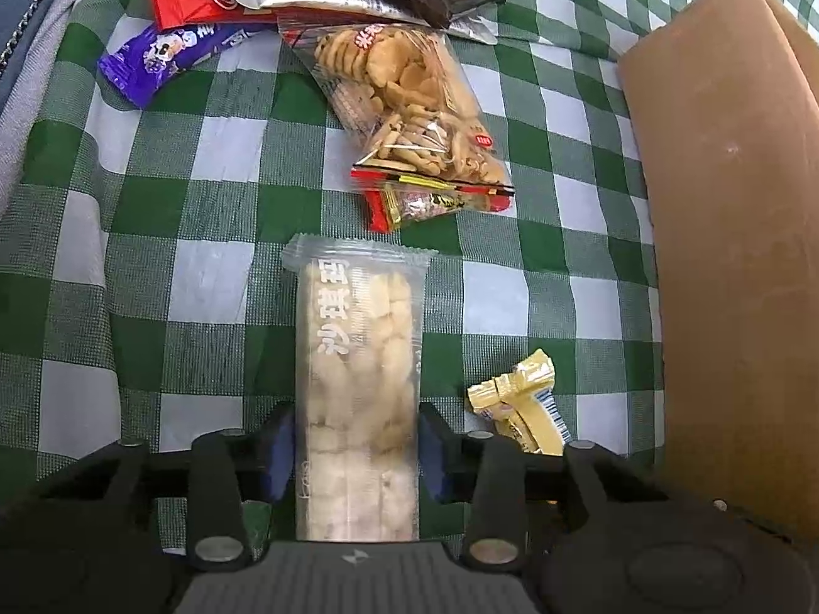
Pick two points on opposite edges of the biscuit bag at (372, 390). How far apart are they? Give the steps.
True size ≈ 4.0 cm
Opposite edges: (296, 387), (418, 393)
Size in the image = sqrt((418 - 296)^2 + (393 - 387)^2) = 122 px
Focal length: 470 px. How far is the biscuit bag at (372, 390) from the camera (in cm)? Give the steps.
Depth = focal length * true size / size in the image = 470 * 4.0 / 122 = 15.4 cm
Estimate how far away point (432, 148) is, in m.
0.176
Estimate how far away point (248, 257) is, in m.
0.178
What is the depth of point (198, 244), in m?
0.174
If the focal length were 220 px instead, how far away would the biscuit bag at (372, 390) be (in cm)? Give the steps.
Depth = focal length * true size / size in the image = 220 * 4.0 / 122 = 7.2 cm
